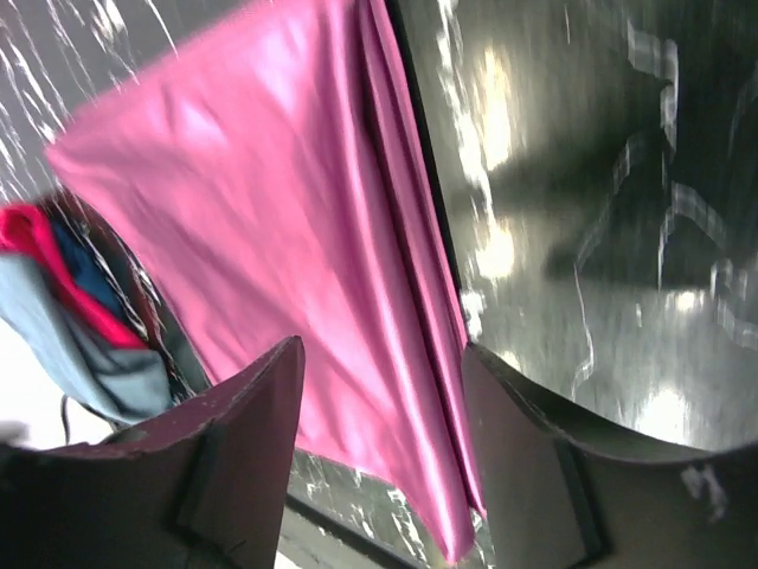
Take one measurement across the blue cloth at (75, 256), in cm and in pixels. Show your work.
Physical span ≈ 9.0 cm
Endpoints: (54, 222), (111, 313)
Span in the image = √((111 - 54)² + (313 - 222)²) = 107 px
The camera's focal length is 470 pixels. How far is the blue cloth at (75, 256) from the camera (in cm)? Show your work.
Depth = focal length × physical span / span in the image = 470 × 9.0 / 107 = 39.5 cm
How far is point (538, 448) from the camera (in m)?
0.078
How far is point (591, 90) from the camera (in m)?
0.121
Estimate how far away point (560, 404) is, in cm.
9.1
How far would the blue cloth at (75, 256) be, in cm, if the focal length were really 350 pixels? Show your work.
Depth = focal length × physical span / span in the image = 350 × 9.0 / 107 = 29.4 cm
